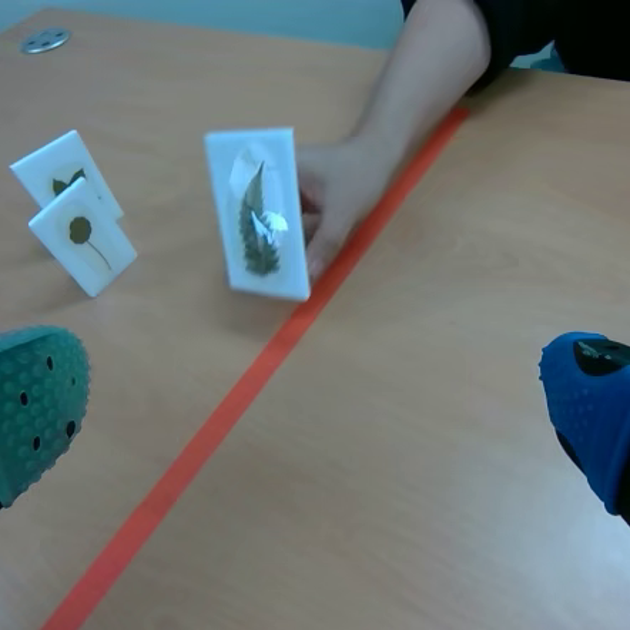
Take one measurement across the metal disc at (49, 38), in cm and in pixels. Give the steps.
Physical span ≈ 7.5 cm
Opposite edges: (21, 48), (68, 33)
Span in pixels = √((68 − 21)² + (48 − 33)²) = 49 px
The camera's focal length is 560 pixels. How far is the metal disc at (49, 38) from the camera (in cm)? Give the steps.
Depth = focal length × physical span / span in pixels = 560 × 7.5 / 49 = 85.7 cm
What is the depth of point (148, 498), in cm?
35.9
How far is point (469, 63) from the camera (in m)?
0.495
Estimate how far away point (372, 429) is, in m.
0.370
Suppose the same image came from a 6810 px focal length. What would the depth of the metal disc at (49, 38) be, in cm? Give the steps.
Depth = focal length × physical span / span in pixels = 6810 × 7.5 / 49 = 1042.3 cm
